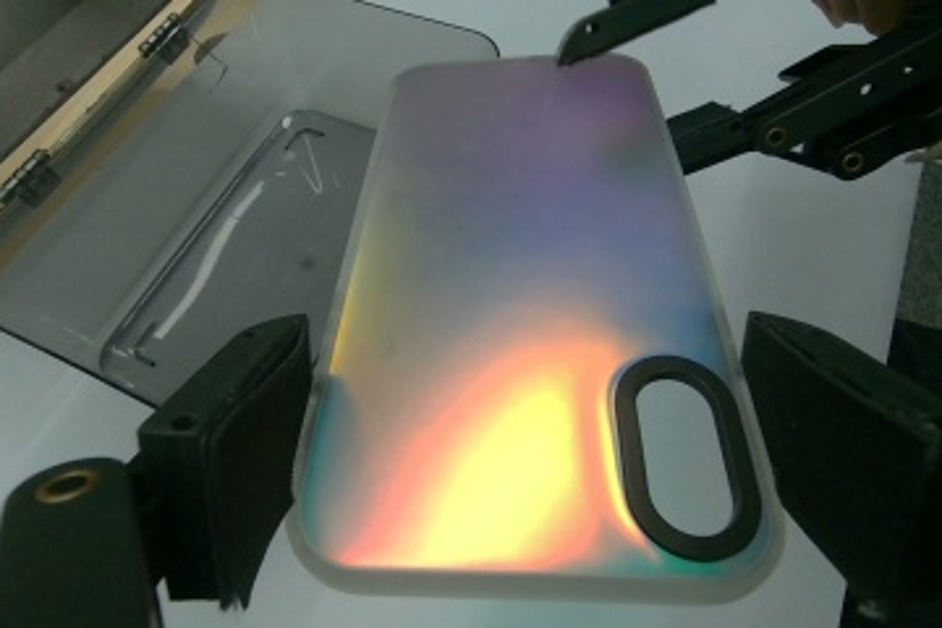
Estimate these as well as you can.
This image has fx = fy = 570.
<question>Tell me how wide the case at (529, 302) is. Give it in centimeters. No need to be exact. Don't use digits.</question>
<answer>six centimetres</answer>
